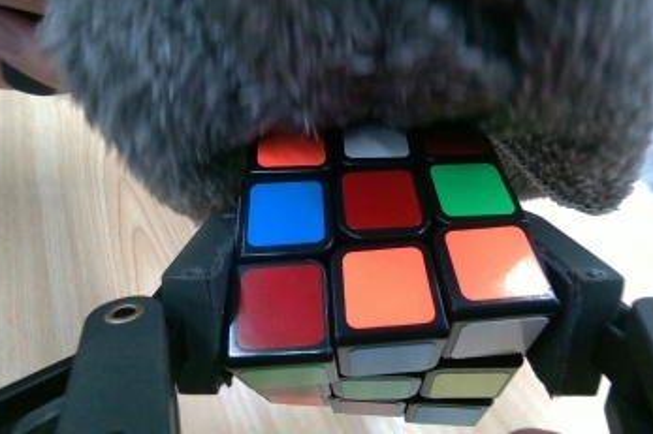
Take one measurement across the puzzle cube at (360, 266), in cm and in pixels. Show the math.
Actual size ≈ 5.7 cm
Edge pixels: (235, 254), (548, 284)
Size in the image = √((548 − 235)² + (284 − 254)²) = 314 px
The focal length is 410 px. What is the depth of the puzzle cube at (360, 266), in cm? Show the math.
Depth = focal length × actual size / size in the image = 410 × 5.7 / 314 = 7.4 cm
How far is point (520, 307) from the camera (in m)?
0.070
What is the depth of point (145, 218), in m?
0.251
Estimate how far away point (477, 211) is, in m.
0.081
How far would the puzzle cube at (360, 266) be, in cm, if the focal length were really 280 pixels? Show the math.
Depth = focal length × actual size / size in the image = 280 × 5.7 / 314 = 5.1 cm
